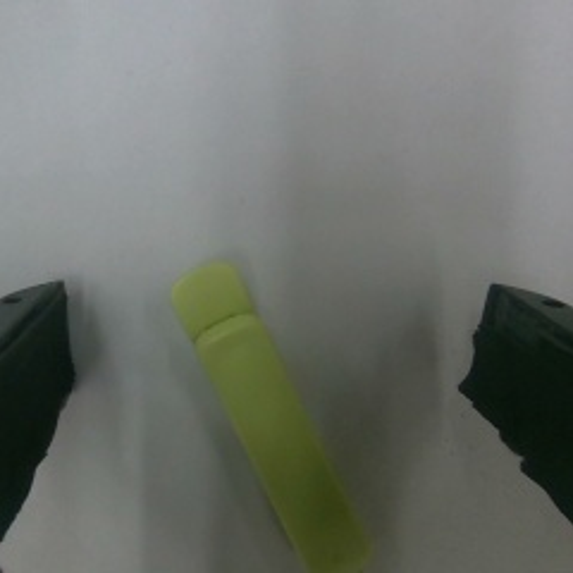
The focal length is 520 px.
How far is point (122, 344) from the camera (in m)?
0.10
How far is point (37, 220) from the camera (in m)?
0.10
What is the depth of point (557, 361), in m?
0.07
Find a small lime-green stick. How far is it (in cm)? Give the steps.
Location: (239, 354)
Edges: (239, 439), (301, 408)
Span in pixels = √((301 − 239)² + (439 − 408)²) = 69 px
Real span ≈ 1.3 cm
Depth = focal length × real span ÷ span in pixels = 520 × 1.3 ÷ 69 = 9.8 cm
